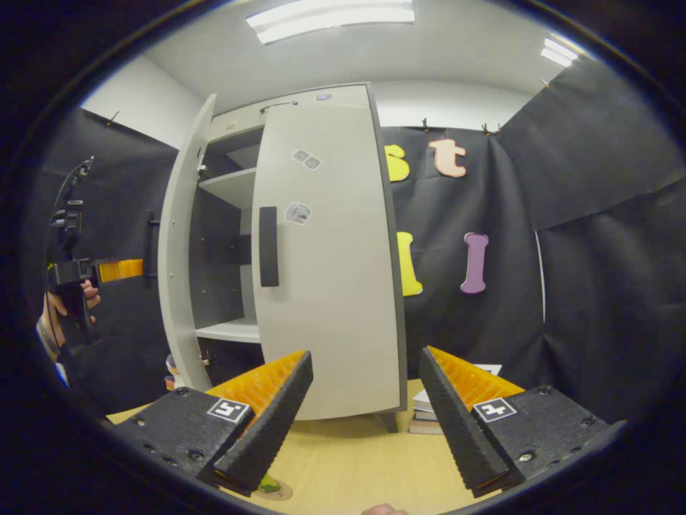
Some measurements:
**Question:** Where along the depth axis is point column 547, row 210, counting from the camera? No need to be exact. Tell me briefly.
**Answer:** Looks like 641 mm.

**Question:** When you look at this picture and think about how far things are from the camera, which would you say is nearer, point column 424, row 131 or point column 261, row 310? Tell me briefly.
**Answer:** Looks like point column 261, row 310.

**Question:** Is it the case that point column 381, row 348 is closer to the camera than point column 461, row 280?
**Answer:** Yes.

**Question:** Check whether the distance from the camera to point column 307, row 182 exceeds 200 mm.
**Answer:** Yes.

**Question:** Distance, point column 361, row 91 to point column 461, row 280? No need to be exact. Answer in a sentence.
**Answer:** I'd say 848 mm.

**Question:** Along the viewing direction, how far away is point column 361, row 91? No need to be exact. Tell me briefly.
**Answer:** Roughly 471 mm from the viewpoint.

